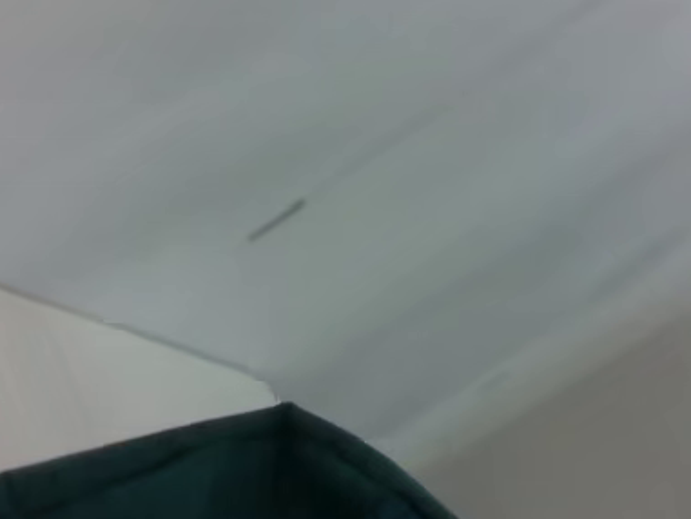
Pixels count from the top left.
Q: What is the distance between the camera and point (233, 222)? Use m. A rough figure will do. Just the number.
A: 0.66
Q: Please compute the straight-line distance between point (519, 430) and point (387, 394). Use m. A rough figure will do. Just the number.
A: 0.46
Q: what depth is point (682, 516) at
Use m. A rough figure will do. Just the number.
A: 1.49
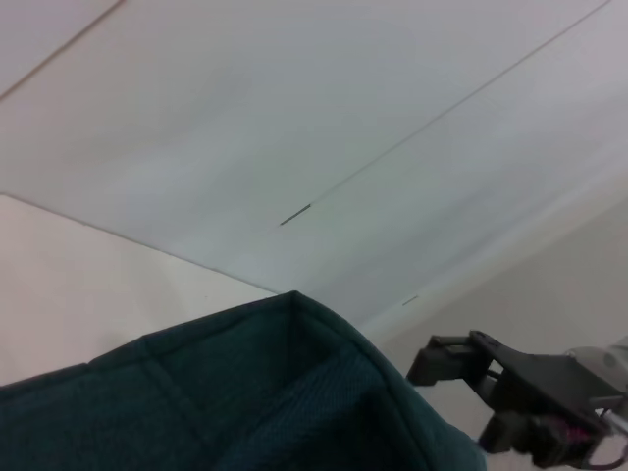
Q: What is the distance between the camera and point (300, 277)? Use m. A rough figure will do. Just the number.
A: 0.89
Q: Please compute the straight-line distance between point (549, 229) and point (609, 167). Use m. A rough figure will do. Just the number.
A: 0.25
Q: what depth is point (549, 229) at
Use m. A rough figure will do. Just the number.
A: 1.39
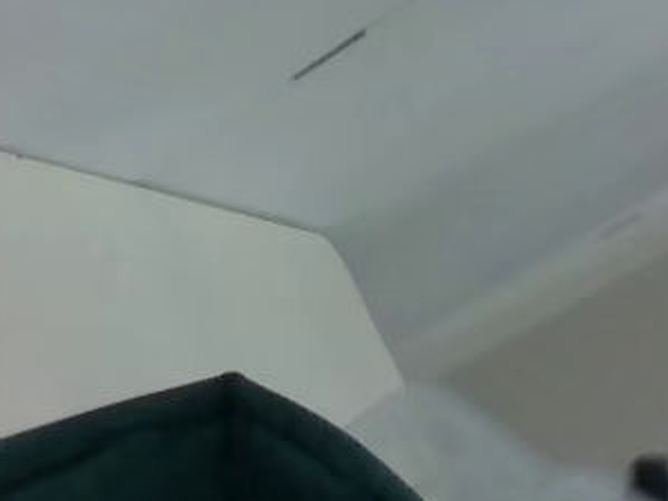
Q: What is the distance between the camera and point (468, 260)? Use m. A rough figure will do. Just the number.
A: 1.17
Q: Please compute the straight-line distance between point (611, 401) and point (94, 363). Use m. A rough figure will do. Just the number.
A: 1.07
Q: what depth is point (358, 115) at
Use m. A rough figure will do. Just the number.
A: 0.75
